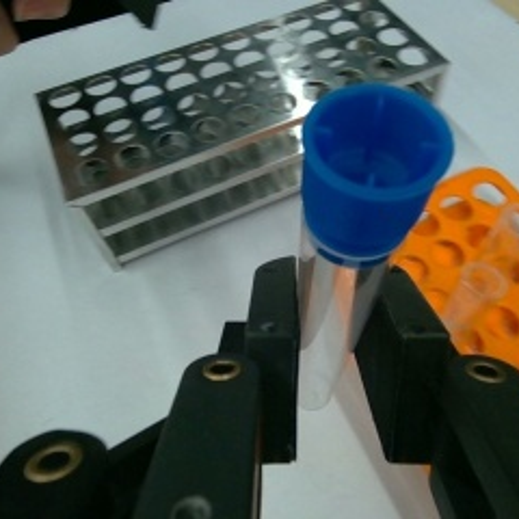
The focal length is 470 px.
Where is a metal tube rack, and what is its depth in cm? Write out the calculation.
Position in the image: (171, 128)
Opposite edges: (63, 184), (442, 58)
Apparent size = √((442 − 63)² + (184 − 58)²) = 399 px
True size ≈ 24.0 cm
Depth = focal length × true size ÷ apparent size = 470 × 24.0 ÷ 399 = 28.3 cm
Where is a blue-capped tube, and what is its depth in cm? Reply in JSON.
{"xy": [375, 135], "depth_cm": 6.0}
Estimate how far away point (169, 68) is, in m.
0.301
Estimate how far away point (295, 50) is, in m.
0.305
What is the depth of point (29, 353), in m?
0.283
